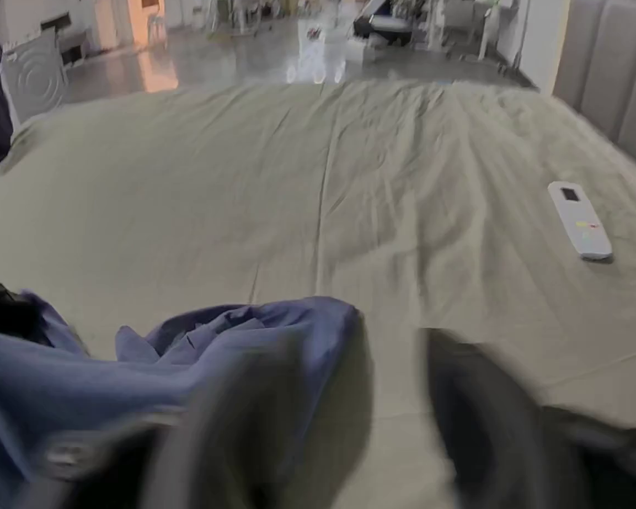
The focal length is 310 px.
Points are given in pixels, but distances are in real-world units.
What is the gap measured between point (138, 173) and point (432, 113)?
0.534m

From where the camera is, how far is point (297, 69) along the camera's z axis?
2414 millimetres

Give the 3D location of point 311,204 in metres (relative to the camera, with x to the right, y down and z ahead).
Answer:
(-0.008, -0.058, 0.367)

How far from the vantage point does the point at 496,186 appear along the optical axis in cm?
36.0

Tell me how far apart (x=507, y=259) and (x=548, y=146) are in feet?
1.010

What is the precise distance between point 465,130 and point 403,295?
1.187ft

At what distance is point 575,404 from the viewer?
0.177 m

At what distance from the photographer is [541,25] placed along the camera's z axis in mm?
1510

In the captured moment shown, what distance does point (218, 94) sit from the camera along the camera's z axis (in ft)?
2.219

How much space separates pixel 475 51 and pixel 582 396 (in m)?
3.980

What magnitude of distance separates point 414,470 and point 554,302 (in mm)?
198

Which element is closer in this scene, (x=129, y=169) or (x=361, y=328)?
(x=361, y=328)

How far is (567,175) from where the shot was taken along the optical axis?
0.357 metres

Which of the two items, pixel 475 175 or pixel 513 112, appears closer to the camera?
pixel 475 175

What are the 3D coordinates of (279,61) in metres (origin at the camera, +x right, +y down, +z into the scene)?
(-0.436, -1.848, 2.655)

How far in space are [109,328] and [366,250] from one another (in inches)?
10.73

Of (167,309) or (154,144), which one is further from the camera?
(154,144)

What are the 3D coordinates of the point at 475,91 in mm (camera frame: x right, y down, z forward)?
(364, -376, 598)

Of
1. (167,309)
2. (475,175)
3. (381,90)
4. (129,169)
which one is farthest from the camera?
(381,90)

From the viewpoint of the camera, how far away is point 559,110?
50.8cm

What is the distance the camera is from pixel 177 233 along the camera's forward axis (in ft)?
1.156

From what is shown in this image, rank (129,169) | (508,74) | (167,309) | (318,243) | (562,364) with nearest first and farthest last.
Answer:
1. (562,364)
2. (167,309)
3. (318,243)
4. (129,169)
5. (508,74)

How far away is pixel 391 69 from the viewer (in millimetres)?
2263
